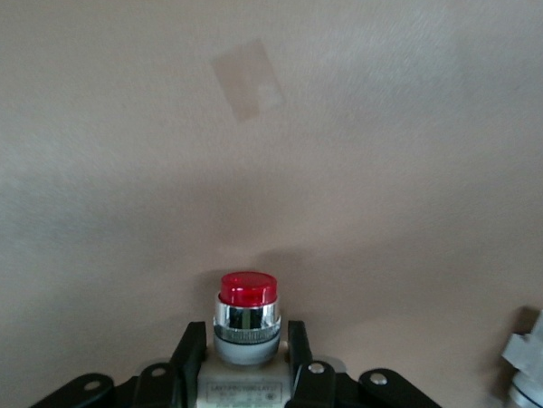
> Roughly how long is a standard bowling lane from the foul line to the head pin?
About 18 metres (60 feet)
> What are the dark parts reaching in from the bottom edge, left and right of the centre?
Black gripper fingers
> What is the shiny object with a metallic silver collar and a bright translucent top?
It looks like a red push button set in a chrome ring.
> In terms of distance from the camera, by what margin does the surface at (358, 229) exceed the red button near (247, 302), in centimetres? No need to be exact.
3 cm.
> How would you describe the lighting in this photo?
Dim and uneven, with soft shadows
